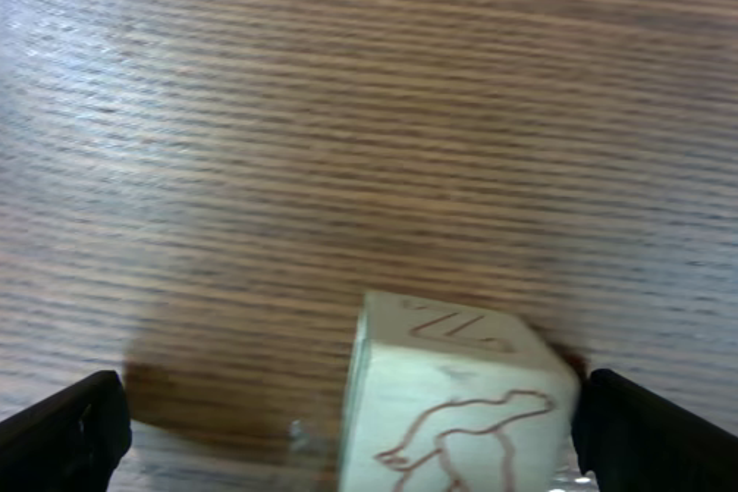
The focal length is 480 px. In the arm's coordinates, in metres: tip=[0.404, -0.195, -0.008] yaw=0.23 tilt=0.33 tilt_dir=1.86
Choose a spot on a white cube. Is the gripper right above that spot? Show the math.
White cube: pixel (462, 389)
Where the gripper would land: (353, 397)
Error right in the image ≈ 0.017 m
Error up in the image ≈ 0.015 m
Image right, in the arm's axes = (cos(yaw), sin(yaw)) = (cos(0.23), sin(0.23)) = (0.974, 0.228)
Image up, in the arm's axes = (-sin(yaw), cos(yaw)) = (-0.228, 0.974)
Move = error right · image right + error up · image up = 0.017 · (0.974, 0.228) + 0.015 · (-0.228, 0.974) = (0.013, 0.018) m
Target = tip + move = (0.404, -0.195) + (0.013, 0.018) = (0.417, -0.177) m
Distance to move = √(0.013² + 0.018²) = 0.022 m
Lined up (within 0.02 m)? 0.022 ≥ 0.02, so no
